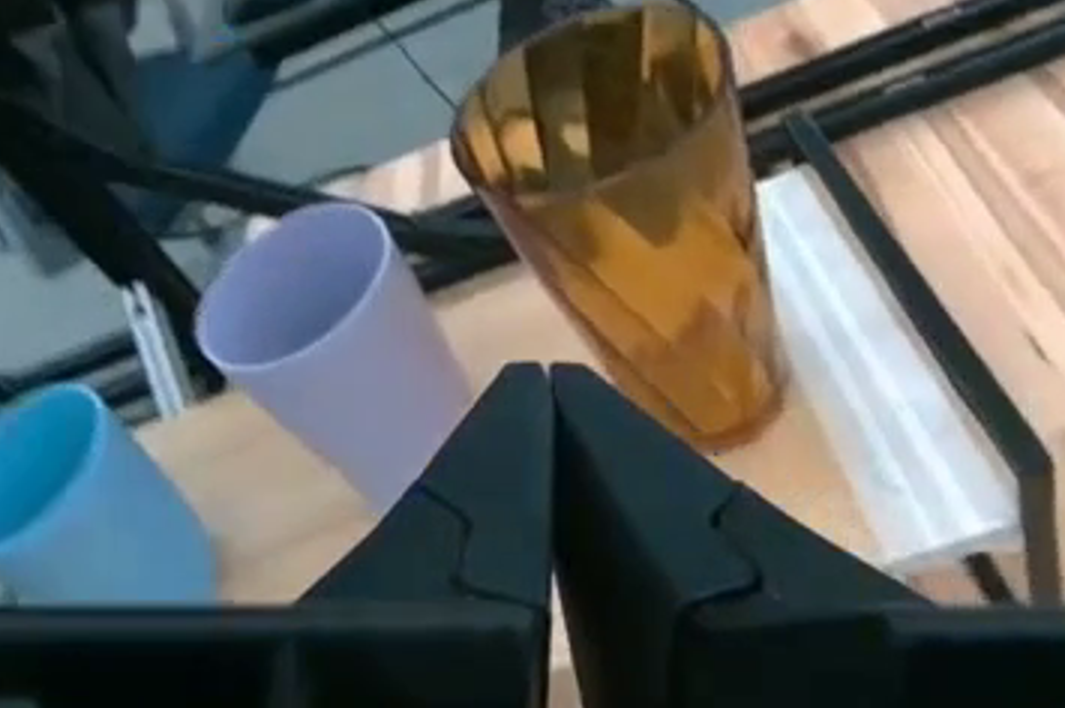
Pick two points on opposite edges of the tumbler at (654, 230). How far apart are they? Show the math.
Real span: about 7.8 cm
Edge pixels: (521, 256), (757, 211)
Span in pixels = sqrt((757 - 521)^2 + (256 - 211)^2) = 240 px
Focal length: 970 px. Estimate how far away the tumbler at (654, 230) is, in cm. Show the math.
Distance = focal length * real span / span in pixels = 970 * 7.8 / 240 = 31.5 cm
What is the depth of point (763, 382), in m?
0.363
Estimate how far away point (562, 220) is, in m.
0.298
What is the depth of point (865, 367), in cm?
37.4
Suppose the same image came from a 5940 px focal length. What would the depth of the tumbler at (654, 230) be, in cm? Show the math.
Distance = focal length * real span / span in pixels = 5940 * 7.8 / 240 = 193.1 cm
